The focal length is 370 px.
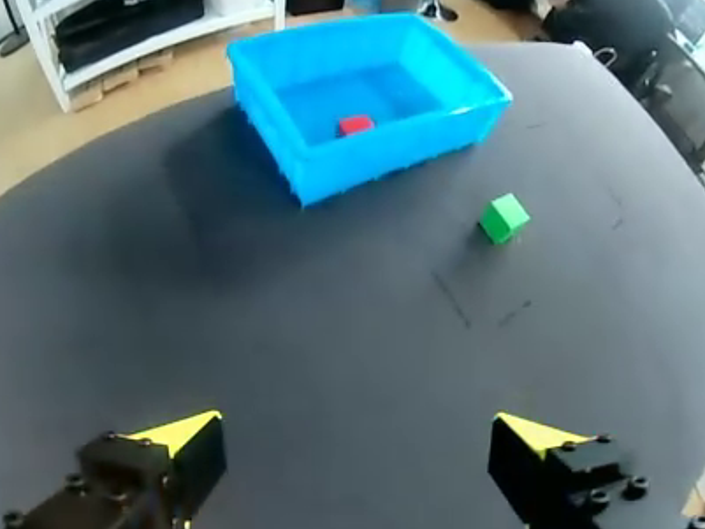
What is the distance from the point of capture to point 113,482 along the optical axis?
0.193 ft

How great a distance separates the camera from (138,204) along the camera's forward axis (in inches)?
11.22

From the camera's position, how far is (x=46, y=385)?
0.675 feet

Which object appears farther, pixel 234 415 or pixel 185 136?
pixel 185 136

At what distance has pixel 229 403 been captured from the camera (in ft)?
0.755

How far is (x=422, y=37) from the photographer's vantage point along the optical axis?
36.6cm

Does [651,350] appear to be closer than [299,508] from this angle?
No

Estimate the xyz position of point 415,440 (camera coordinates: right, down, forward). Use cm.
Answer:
(4.4, 12.3, 23.6)

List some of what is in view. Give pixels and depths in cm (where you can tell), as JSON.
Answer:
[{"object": "red cube", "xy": [356, 125]}, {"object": "blue plastic box", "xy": [357, 162], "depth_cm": 28.2}]

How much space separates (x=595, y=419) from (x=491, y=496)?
0.124 m

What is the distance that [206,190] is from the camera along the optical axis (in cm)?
30.0

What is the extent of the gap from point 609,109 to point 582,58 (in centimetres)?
17.9

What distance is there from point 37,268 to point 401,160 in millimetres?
349

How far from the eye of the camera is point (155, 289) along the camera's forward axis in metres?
0.256

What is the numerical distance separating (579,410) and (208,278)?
32.7cm

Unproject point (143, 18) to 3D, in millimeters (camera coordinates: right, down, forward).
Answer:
(-909, -1090, 1157)

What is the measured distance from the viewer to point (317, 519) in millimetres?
203

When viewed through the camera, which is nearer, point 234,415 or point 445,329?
point 234,415
